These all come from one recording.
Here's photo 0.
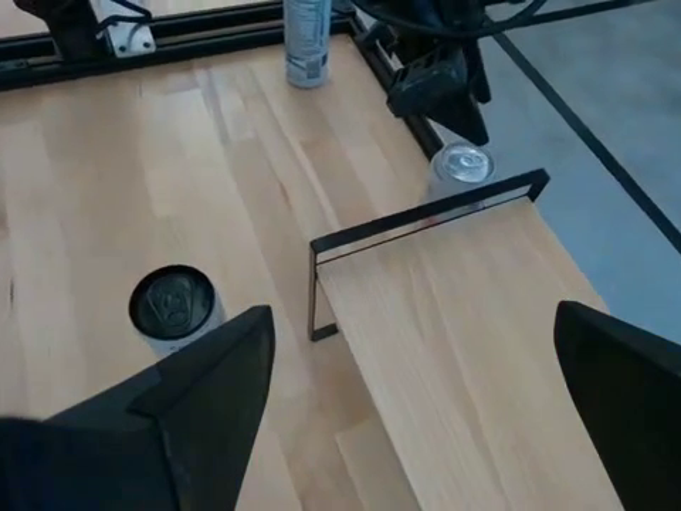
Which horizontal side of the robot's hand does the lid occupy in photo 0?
right

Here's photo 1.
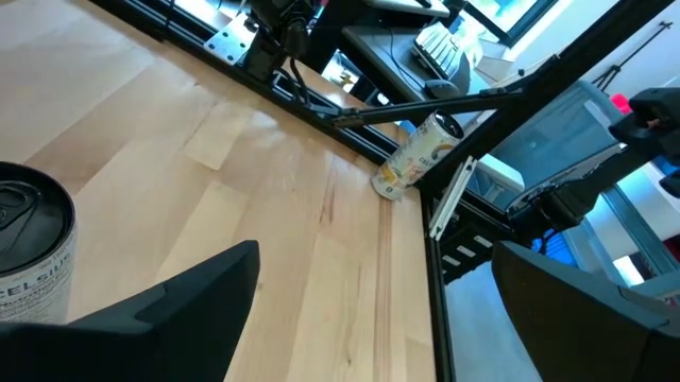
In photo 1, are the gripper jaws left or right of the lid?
right

